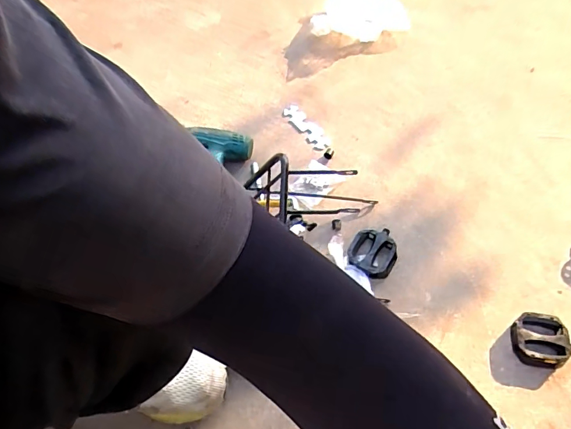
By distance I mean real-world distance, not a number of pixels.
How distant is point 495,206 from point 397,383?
2.071ft

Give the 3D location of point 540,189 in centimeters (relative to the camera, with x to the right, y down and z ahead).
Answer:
(45.4, -4.3, 74.5)

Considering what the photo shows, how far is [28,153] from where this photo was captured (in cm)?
14.4

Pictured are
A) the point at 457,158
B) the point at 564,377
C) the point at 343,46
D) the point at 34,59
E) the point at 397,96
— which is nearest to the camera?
the point at 34,59

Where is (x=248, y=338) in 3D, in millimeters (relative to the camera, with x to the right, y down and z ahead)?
(-19, 62, 205)

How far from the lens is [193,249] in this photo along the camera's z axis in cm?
16.8

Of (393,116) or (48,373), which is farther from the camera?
(393,116)

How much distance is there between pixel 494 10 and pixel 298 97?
1.861ft

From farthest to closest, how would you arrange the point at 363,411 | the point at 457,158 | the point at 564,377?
the point at 457,158 → the point at 564,377 → the point at 363,411

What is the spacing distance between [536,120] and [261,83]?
22.10 inches

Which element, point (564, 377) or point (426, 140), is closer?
point (564, 377)

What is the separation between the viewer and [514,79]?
36.65 inches

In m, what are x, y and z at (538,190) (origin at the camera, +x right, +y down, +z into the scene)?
(0.449, -0.042, 0.745)

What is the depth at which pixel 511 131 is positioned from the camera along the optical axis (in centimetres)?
83.1

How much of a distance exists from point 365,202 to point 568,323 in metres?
0.36

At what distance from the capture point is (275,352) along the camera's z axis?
205 millimetres

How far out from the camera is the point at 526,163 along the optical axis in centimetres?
78.2

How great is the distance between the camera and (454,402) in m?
0.20

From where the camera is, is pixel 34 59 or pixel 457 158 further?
pixel 457 158

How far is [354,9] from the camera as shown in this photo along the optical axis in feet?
3.26

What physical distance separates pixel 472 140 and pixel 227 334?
2.479ft

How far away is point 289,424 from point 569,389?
0.40 m

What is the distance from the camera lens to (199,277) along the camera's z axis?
169 millimetres
